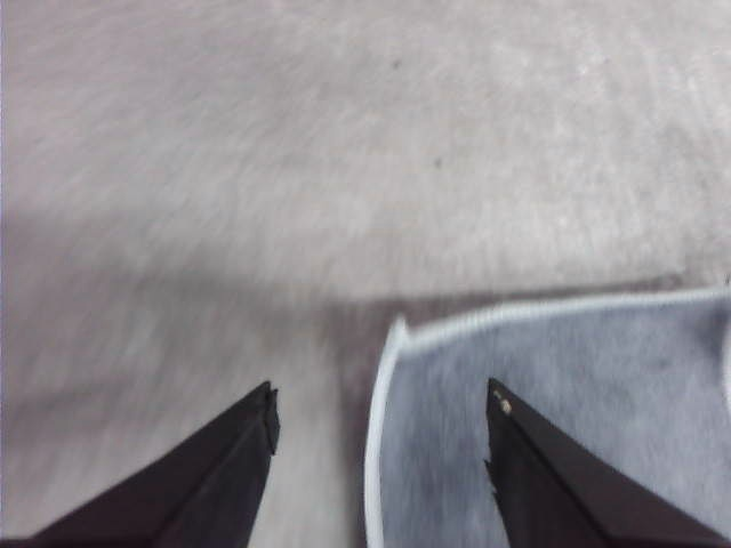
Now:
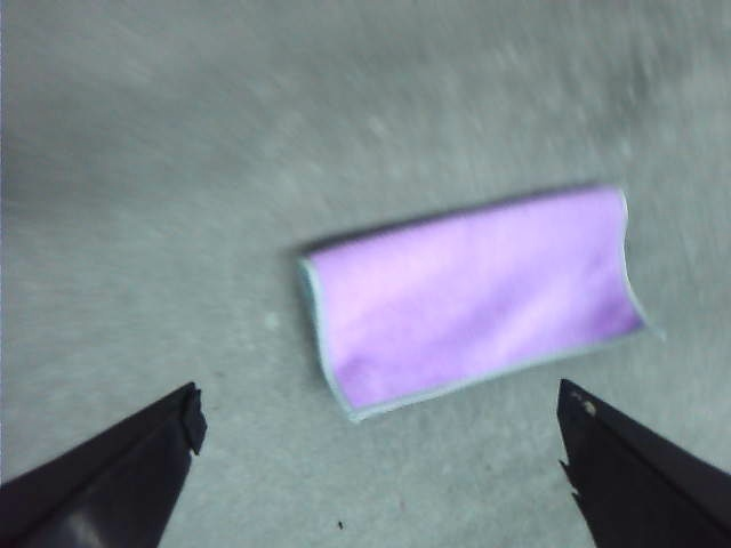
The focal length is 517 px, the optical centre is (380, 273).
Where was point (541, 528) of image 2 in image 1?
out of view
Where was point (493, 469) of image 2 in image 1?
out of view
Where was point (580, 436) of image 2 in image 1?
on the gripper
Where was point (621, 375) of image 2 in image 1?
out of view
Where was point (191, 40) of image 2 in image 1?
[245, 271]
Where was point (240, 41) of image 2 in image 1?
[326, 278]
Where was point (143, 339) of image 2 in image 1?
out of view
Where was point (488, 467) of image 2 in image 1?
out of view
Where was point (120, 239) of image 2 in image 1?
out of view
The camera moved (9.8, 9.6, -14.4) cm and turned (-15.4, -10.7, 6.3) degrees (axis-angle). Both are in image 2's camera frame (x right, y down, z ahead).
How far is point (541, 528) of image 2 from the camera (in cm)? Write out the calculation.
In image 1: out of view, so can't triangulate
Depth ≈ 39.2 cm
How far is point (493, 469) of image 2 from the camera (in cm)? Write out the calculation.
In image 1: out of view, so can't triangulate
Depth ≈ 38.0 cm
